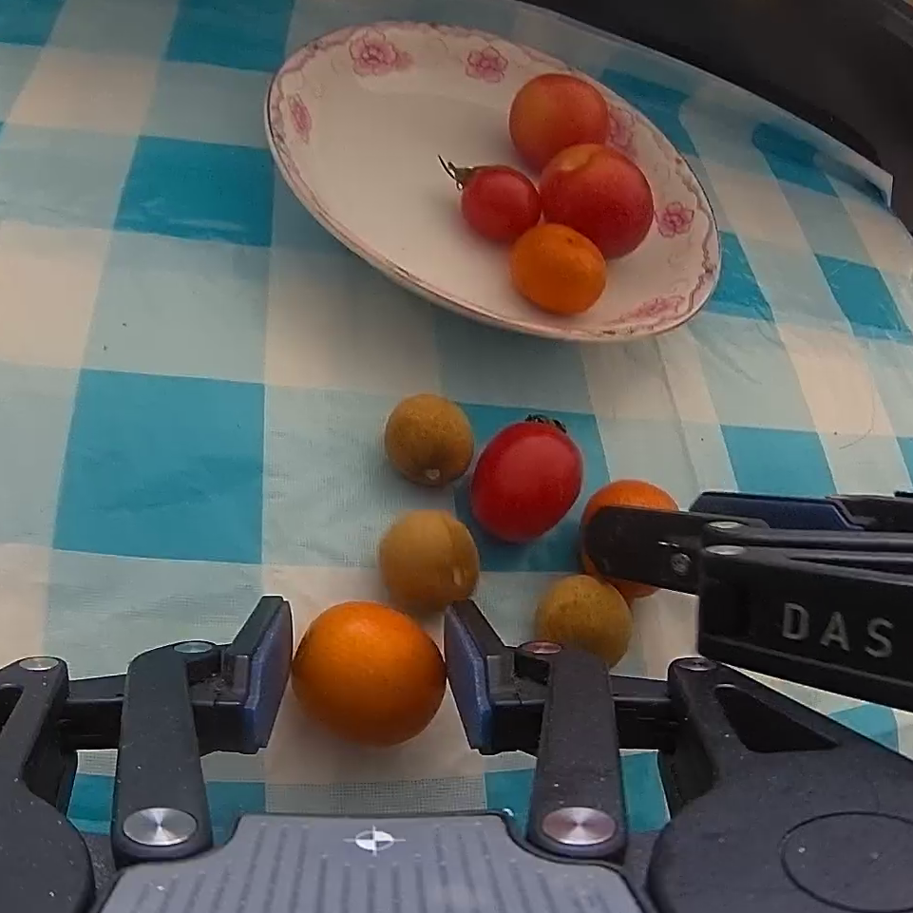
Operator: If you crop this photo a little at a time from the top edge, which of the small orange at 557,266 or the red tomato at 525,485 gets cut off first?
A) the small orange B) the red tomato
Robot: A
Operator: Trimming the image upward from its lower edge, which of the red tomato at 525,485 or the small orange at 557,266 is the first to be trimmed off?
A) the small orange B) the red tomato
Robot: B
